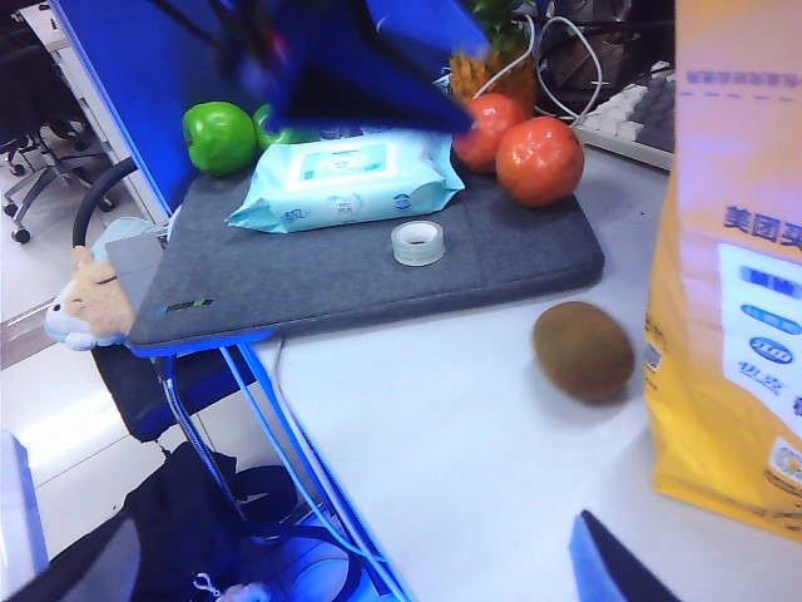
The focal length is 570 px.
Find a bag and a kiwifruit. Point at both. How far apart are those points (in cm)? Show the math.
Bag: pixel (739, 289), depth ≈ 20.2 cm
Kiwifruit: pixel (583, 353), depth ≈ 37.2 cm
Gap across the image ≈ 3.9 cm
Depth gap = 37.2 − 20.2 = 17.0 cm
Total distance = √(gap across the image² + depth gap²) = √(3.9² + 17.0²) = 17.4 cm
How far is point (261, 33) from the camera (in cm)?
18.8
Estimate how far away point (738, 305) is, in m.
0.21
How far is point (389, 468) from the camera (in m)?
0.38
